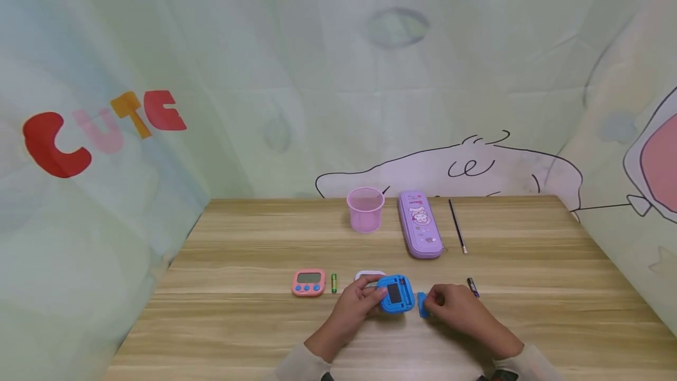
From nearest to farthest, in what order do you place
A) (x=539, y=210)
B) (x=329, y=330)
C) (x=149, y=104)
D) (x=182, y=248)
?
(x=329, y=330) < (x=149, y=104) < (x=182, y=248) < (x=539, y=210)

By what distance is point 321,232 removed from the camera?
0.657 meters

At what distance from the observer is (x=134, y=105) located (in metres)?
0.509

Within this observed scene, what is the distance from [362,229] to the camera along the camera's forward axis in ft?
2.138

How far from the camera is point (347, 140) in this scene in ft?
1.983

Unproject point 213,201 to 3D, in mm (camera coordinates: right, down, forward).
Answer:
(-384, 34, 732)

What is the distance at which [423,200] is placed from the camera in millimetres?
684

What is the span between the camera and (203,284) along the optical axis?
21.76 inches

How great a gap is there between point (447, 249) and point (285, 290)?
0.378 m

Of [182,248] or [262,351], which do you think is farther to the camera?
[182,248]

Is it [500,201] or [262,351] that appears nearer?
[262,351]

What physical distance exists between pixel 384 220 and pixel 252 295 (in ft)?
1.183

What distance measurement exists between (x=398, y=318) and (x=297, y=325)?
0.628ft

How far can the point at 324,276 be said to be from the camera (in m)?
0.547

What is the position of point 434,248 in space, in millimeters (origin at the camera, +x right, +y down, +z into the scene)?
(190, 144, 578)

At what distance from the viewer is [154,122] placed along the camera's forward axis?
0.549 meters

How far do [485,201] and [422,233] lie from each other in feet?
0.805

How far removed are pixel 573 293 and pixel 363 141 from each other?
21.66 inches

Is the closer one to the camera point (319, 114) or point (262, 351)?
point (262, 351)

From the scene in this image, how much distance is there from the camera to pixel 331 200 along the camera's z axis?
0.741 meters

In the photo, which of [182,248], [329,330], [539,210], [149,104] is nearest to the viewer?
[329,330]

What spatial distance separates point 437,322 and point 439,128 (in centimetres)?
44.3

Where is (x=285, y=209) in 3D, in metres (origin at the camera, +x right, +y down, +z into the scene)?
(-0.175, 0.057, 0.719)
